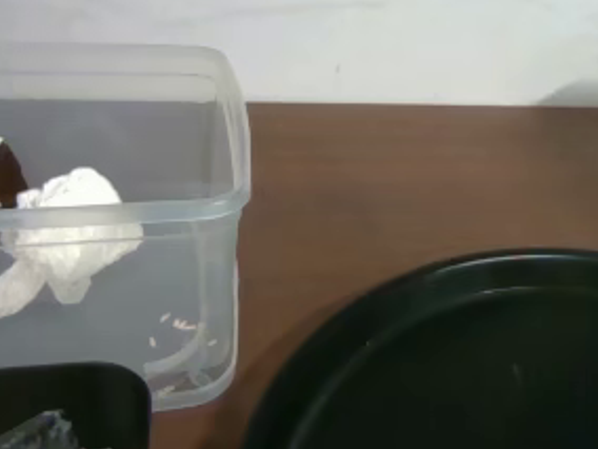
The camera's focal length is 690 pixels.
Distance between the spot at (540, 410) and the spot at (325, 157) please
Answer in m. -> Approx. 0.290 m.
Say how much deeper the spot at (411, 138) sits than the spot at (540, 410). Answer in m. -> Approx. 0.267 m.
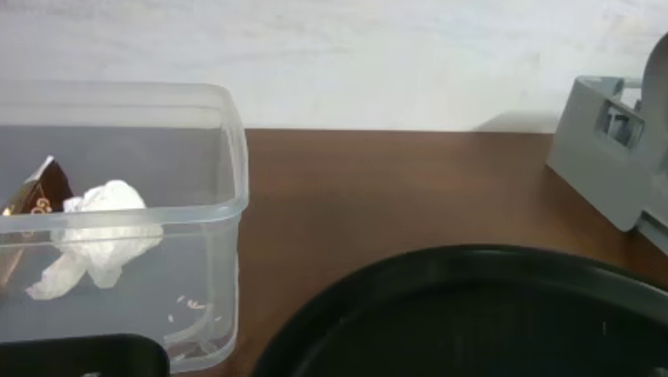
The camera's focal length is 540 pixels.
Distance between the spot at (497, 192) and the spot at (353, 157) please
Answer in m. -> Approx. 0.158 m.
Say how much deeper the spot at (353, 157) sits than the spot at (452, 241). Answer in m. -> Approx. 0.131 m.
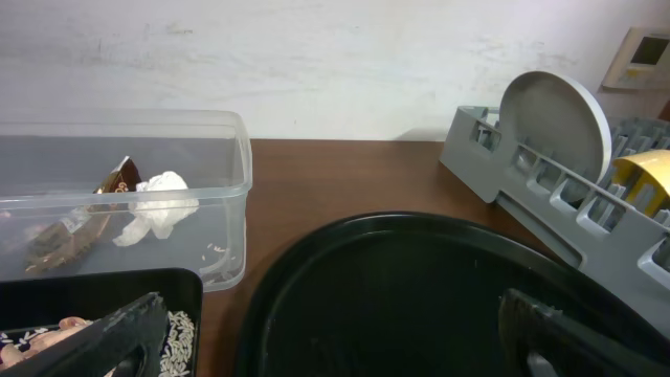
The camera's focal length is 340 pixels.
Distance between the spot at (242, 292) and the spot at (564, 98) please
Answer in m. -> Approx. 0.436 m.
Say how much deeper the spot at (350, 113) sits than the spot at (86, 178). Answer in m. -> Approx. 0.248 m.
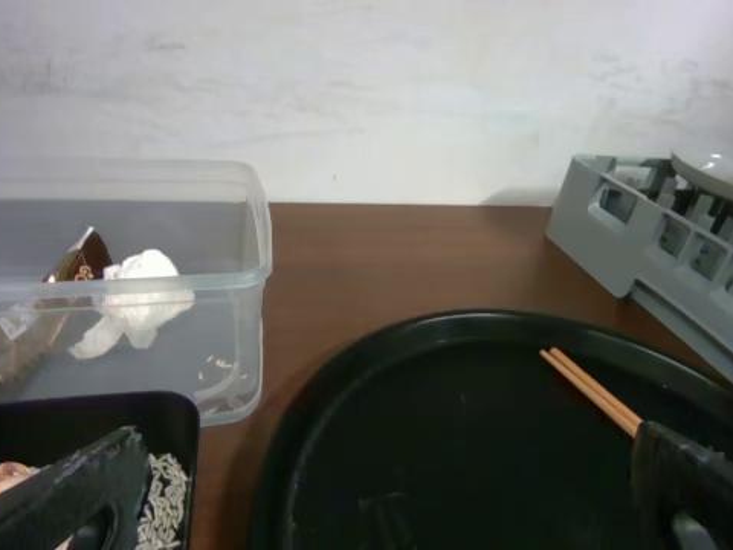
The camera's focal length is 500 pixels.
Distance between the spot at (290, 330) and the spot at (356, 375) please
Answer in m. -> Approx. 0.086 m.
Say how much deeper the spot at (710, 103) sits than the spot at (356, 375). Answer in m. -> Approx. 0.344 m.
